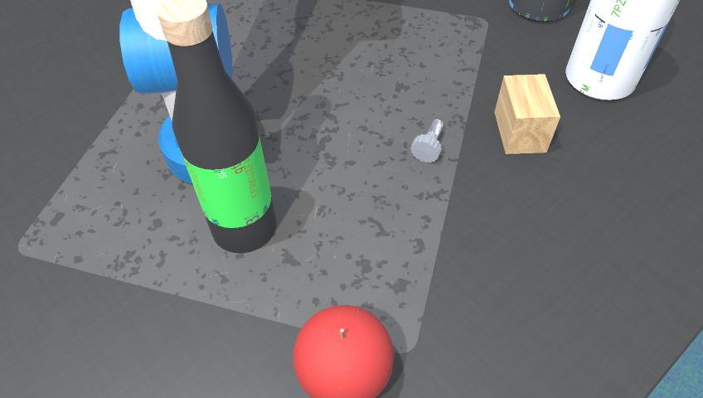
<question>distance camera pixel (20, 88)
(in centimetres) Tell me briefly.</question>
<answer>Somewhere near 64.6 centimetres.</answer>
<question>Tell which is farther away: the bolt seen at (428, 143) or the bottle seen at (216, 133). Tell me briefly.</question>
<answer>Farther: the bolt</answer>
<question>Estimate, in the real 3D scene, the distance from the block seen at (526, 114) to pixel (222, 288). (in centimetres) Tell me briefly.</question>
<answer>~32.0 centimetres</answer>
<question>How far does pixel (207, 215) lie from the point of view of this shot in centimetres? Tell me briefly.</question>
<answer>Maybe 47.8 centimetres.</answer>
